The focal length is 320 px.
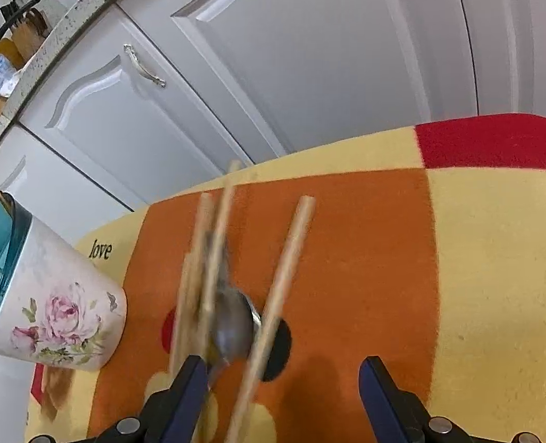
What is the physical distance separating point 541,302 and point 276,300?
144 mm

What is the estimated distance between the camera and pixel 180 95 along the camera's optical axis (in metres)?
0.530

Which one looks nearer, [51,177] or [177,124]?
[177,124]

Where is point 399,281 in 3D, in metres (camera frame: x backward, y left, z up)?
(-0.152, -0.065, -0.029)

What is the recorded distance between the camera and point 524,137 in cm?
15.7

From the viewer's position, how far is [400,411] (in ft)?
0.236

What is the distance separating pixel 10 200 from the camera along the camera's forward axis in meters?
0.180

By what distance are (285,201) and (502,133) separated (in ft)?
0.528

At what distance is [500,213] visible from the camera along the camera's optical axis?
14.2cm

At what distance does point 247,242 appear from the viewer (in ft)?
0.720

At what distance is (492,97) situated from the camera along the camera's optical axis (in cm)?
40.0

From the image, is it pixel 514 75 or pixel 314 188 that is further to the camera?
pixel 514 75

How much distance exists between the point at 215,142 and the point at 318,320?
1.737 feet

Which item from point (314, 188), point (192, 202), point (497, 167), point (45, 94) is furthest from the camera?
point (45, 94)

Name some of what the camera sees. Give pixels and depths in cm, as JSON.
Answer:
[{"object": "single chopstick", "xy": [260, 355], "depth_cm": 16.4}, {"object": "flowered cup", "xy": [53, 314], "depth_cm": 18.0}, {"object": "small tabletop", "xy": [508, 278], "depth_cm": 12.3}]

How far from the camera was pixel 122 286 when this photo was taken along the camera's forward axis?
272 mm

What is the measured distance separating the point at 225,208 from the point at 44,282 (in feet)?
0.482

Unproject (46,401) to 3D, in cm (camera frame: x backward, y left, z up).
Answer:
(-25.0, 26.3, -18.8)
